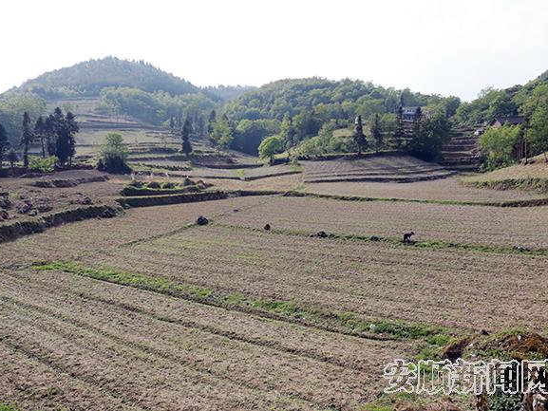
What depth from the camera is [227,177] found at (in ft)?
239

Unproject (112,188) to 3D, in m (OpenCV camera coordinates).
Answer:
(-19.61, -2.07, 54.23)

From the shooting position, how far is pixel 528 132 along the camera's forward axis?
2570 inches

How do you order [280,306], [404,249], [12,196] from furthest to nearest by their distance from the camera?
1. [12,196]
2. [404,249]
3. [280,306]

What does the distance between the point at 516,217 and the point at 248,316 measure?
26221mm

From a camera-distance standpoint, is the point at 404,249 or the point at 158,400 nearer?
the point at 158,400

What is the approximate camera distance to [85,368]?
14.5 meters

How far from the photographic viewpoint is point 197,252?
2869 cm

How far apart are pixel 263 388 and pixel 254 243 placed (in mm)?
17912

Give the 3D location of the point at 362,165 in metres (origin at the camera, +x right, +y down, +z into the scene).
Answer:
(14.58, -6.59, 74.72)

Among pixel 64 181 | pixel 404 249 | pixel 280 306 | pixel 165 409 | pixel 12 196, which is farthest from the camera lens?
pixel 64 181

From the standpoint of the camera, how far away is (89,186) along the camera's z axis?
55627 millimetres

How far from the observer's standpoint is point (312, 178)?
6677 centimetres

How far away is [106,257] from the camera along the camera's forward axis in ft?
91.2

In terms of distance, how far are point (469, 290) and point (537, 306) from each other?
9.04 ft

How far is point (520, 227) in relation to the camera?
104 ft

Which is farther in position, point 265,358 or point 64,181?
point 64,181

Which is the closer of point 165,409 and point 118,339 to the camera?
point 165,409

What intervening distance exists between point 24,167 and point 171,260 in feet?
152

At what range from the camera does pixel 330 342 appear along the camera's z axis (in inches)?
637

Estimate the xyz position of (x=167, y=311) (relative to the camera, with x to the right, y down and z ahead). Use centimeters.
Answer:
(-457, 456, 1922)

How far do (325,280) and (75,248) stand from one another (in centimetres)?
1788

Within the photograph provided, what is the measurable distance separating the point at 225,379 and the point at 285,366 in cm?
197
